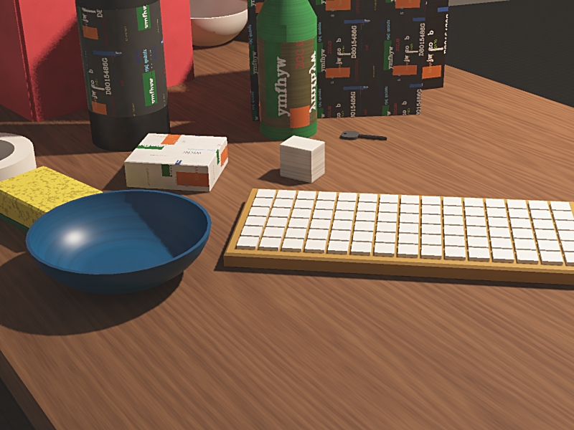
Question: quick q: the key at column 357, row 135 under 20 in from the cam?
Answer: no

Question: Camera distance of the block at column 302, row 159? Answer in a sentence.
Answer: The block at column 302, row 159 sits about 35.0 in away.

Question: The bowl at column 119, row 240 closer than 71 in to the lens?
Answer: yes

Question: camera-to-pixel column 197, row 46 minus camera-to-box at column 176, row 163? Answer in a sentence.
Answer: It's 18.3 in farther away.

Question: From where this photo was taken, how far away is pixel column 240, row 312? Tell me briefly.
Answer: Looks like 27.0 in.

Question: Of pixel column 435, row 77 and pixel column 288, row 186, which has the smaller depth? Tell me briefly.
Answer: Going with pixel column 288, row 186.

Question: Pixel column 65, row 61 closer than pixel column 531, row 256?
Answer: no

